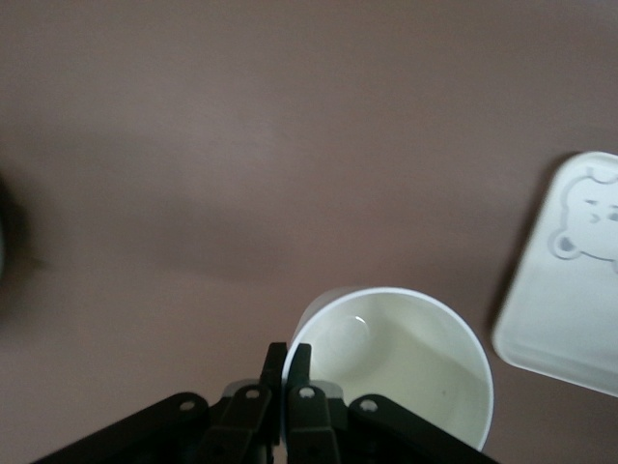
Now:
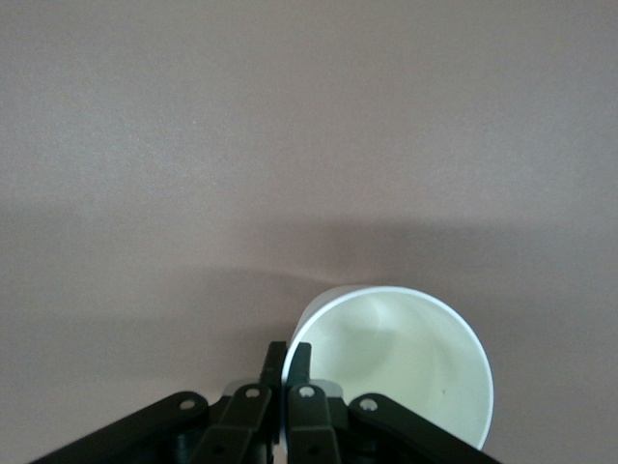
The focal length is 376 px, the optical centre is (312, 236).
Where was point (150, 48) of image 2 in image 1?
[170, 184]
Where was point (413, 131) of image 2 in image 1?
[304, 243]
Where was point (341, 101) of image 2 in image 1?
[265, 222]
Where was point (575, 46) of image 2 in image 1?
[407, 206]
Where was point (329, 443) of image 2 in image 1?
on the gripper
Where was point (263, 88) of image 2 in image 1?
[224, 210]
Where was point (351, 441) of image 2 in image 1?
on the gripper
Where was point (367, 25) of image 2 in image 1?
[283, 182]
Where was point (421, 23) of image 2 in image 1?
[314, 184]
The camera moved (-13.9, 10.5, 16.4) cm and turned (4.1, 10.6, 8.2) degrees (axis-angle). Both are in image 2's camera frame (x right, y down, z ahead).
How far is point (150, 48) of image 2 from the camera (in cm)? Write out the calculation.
In image 1: (170, 184)
Lens distortion: small
With the camera's turn undone = (170, 184) rotated by (-4.1, -10.6, -8.2) degrees = (80, 235)
Parallax in y = 235 - 48 = 187 px
Pixels from centre = 235 - 236 = -1 px
Depth = (focal length * move down - pixels from centre * move ahead) / parallax = (376 * 10.5 - (-1) * 16.4) / 187 = (3948 - (-16.4)) / 187 = 3964.4 / 187 = 21.2 cm
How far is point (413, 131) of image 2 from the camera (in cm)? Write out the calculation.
In image 1: (304, 243)
Lens distortion: small
With the camera's turn undone = (304, 243) rotated by (-4.1, -10.6, -8.2) degrees = (236, 277)
Parallax in x = 236 - 413 = -177 px
Pixels from centre = 236 - 312 = -76 px
Depth = (focal length * move right - pixels from centre * move ahead) / parallax = (376 * (-13.9) - (-76) * 16.4) / (-177) = (-5226.4 - (-1246.4)) / (-177) = -3980 / (-177) = 22.5 cm
